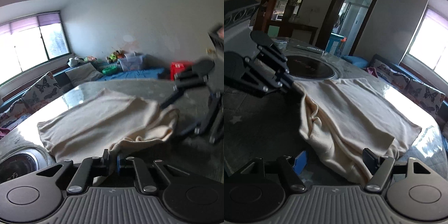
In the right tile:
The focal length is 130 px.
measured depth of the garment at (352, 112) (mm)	265
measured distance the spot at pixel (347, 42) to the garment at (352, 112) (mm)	4231
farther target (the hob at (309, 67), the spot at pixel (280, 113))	hob at (309, 67)
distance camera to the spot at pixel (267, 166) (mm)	76
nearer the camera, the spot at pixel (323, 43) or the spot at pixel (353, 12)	spot at pixel (323, 43)
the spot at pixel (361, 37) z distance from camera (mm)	1886
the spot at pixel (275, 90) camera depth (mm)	172
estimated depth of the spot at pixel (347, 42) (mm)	3798
